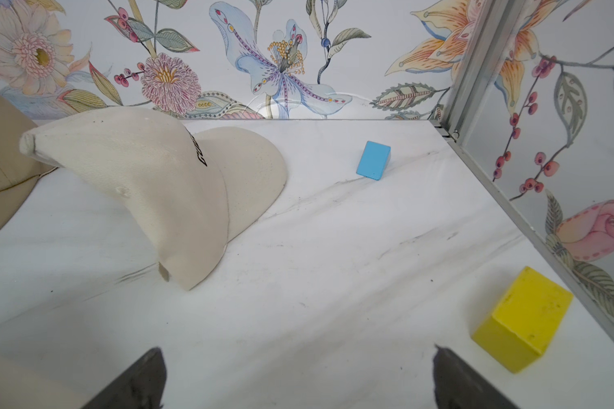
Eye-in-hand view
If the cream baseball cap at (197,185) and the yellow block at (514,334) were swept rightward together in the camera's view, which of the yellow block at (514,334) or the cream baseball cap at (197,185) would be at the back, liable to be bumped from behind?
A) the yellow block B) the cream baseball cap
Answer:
B)
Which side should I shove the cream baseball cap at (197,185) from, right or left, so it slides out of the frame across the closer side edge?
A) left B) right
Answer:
B)
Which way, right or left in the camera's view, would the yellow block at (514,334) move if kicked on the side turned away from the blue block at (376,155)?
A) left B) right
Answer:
A)
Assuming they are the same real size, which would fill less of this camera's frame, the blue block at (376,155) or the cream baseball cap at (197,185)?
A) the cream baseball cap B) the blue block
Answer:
B)
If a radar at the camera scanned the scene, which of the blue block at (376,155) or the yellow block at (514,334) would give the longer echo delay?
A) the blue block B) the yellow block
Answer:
A)
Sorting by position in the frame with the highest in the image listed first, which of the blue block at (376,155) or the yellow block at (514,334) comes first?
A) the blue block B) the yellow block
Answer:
A)
